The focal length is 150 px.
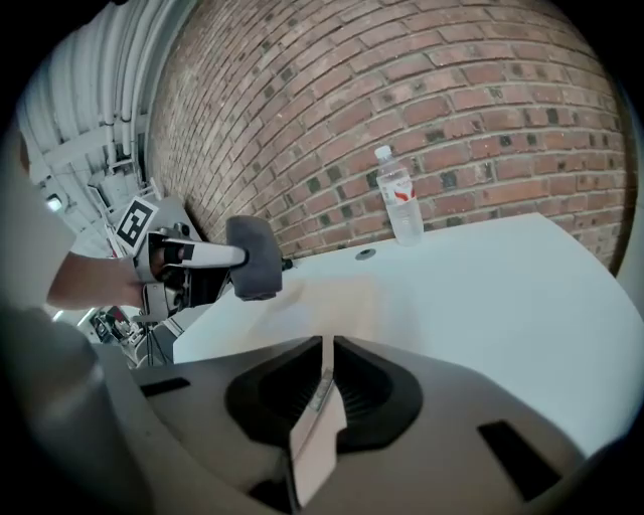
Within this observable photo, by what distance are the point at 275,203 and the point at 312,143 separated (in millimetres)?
267

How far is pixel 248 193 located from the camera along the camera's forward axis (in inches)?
23.26

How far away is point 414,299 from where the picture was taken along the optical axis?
211mm

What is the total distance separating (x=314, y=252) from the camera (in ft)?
1.99

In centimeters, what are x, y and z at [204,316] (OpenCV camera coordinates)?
(-57.3, 26.4, 59.8)

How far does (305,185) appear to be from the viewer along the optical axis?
0.46m

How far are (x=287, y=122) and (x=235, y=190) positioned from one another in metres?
0.40

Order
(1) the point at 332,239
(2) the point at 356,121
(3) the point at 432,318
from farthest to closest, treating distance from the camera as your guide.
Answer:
1. (1) the point at 332,239
2. (2) the point at 356,121
3. (3) the point at 432,318

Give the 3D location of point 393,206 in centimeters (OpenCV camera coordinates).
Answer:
(15.0, -11.8, 29.9)

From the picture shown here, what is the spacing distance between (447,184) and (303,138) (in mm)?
411

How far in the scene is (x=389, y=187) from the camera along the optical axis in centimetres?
27.9

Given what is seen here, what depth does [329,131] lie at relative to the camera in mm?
337

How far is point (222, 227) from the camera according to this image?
0.84m

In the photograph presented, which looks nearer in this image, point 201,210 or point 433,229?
point 433,229

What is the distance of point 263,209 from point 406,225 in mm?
549

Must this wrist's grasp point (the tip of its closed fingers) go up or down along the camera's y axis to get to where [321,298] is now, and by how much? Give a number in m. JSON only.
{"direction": "down", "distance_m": 0.028}

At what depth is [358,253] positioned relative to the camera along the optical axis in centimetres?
42.6

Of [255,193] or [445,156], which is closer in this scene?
[445,156]

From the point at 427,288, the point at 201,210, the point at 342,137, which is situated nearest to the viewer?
the point at 427,288

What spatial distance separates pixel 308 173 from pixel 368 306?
41.7cm

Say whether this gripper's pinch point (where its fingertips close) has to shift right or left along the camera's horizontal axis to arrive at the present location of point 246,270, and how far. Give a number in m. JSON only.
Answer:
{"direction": "left", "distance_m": 0.090}

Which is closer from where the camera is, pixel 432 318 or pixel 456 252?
pixel 432 318

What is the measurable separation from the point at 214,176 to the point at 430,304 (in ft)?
3.20

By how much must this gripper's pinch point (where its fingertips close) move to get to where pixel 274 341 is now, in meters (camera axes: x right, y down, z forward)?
(-0.093, 0.107, 0.169)

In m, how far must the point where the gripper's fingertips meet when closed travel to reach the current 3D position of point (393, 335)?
0.13

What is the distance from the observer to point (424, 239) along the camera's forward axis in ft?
1.08

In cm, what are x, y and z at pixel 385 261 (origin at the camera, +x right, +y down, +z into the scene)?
(14.2, -0.1, 33.5)
